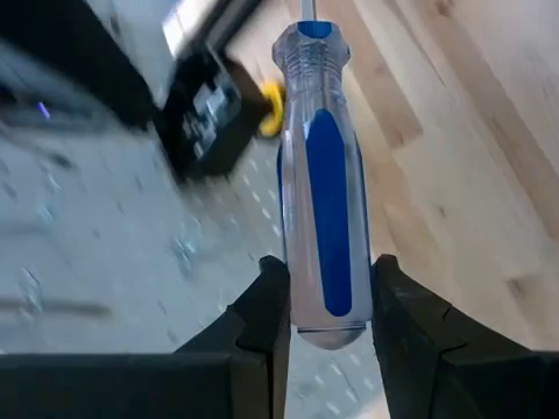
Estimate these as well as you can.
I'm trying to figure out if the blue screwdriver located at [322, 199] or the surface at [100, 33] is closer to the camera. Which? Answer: blue screwdriver located at [322, 199]
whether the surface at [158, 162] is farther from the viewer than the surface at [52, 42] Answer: Yes
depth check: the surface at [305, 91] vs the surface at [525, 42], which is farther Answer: surface at [525, 42]
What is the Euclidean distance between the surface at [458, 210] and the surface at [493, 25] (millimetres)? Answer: 189
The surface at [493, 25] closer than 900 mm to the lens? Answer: Yes
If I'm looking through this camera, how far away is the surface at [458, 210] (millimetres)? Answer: 395
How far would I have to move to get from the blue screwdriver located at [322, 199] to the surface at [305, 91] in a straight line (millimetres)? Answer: 31
